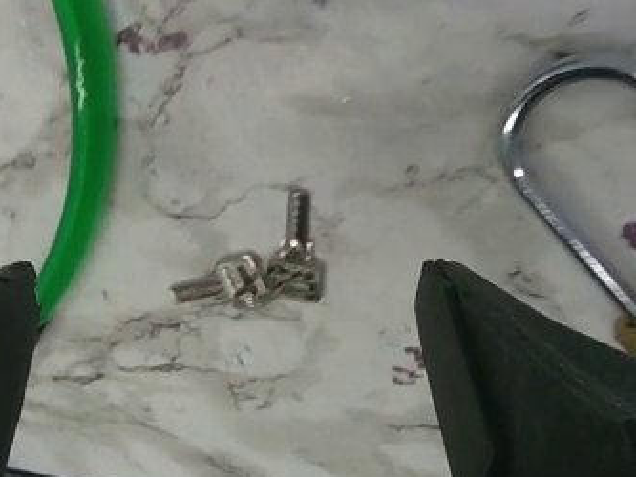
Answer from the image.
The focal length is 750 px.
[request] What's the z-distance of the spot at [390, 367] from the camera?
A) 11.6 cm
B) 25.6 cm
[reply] B)
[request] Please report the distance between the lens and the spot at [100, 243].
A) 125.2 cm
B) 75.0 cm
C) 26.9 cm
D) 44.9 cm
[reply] C)
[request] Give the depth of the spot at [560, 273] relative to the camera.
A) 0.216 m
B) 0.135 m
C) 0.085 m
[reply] A)
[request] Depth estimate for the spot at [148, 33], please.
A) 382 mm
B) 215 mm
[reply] B)
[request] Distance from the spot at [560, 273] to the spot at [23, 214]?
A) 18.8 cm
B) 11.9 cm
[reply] A)
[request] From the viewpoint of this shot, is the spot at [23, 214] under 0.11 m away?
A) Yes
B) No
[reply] B)
